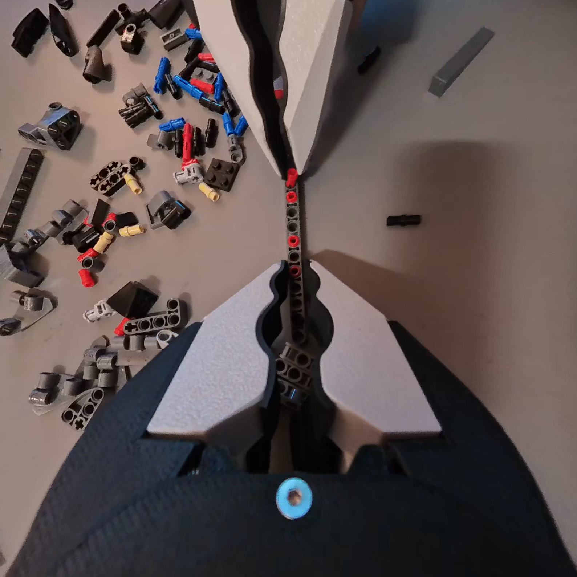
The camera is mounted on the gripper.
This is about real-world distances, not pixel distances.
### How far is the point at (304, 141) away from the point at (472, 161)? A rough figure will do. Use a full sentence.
The segment joining the point at (304, 141) and the point at (472, 161) has a length of 4 inches.

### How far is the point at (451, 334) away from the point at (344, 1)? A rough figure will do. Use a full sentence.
The segment joining the point at (451, 334) and the point at (344, 1) has a length of 5 inches.

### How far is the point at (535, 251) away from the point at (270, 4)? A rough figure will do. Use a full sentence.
The segment joining the point at (535, 251) and the point at (270, 4) has a length of 7 inches.

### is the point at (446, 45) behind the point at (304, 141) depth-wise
Yes.

